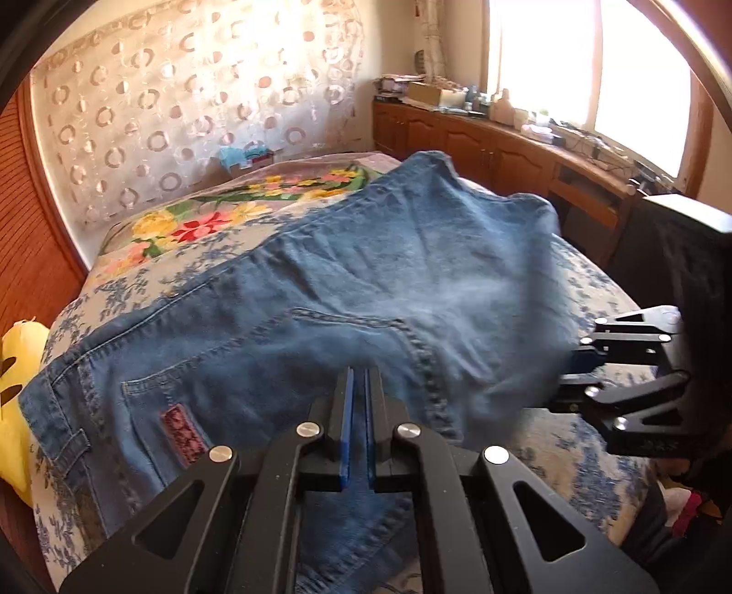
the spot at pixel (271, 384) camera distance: 5.3 inches
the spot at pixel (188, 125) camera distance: 47.7 inches
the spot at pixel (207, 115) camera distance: 49.0 inches
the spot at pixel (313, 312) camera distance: 6.9 inches
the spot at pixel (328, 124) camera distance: 64.9 inches
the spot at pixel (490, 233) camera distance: 9.8 inches
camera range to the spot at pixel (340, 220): 10.1 inches
